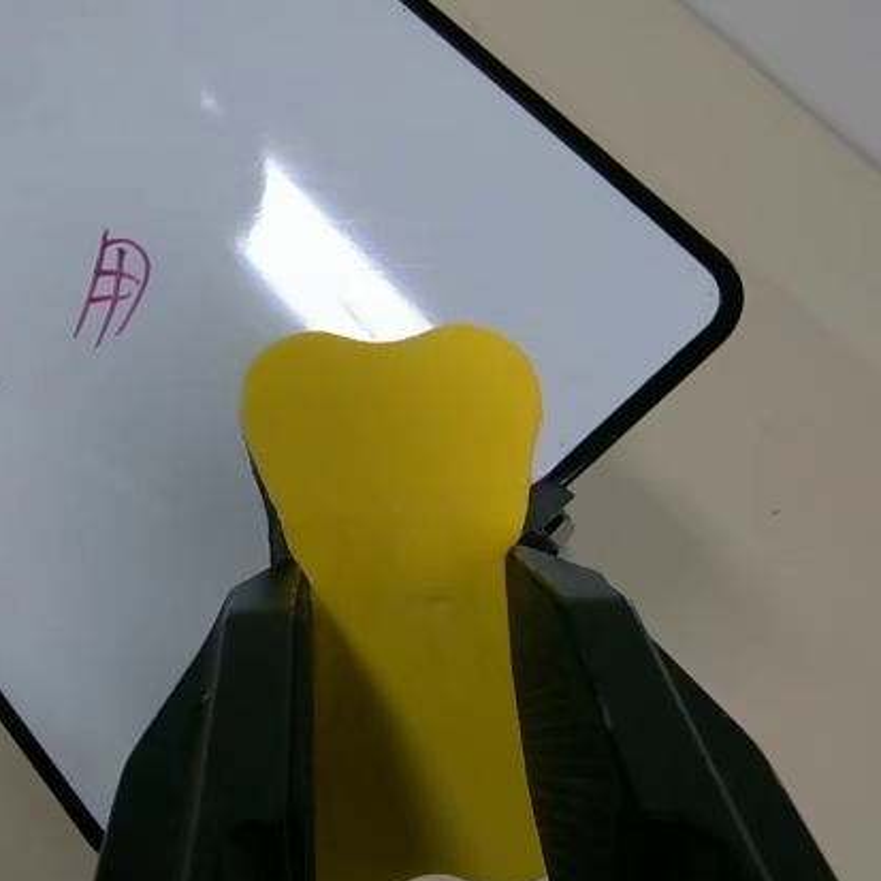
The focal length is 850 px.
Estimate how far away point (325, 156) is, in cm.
20.9
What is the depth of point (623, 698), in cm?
6.8
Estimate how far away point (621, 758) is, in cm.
6.4
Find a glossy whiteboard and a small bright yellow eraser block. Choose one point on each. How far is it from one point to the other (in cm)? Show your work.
Glossy whiteboard: at (3, 235), depth ≈ 22.4 cm
Small bright yellow eraser block: at (391, 449), depth ≈ 10.0 cm
Difference across the image ≈ 11.5 cm
Depth difference = 22.4 - 10.0 = 12.4 cm
Distance = √(difference across the image² + depth difference²) = √(11.5² + 12.4²) = 16.9 cm
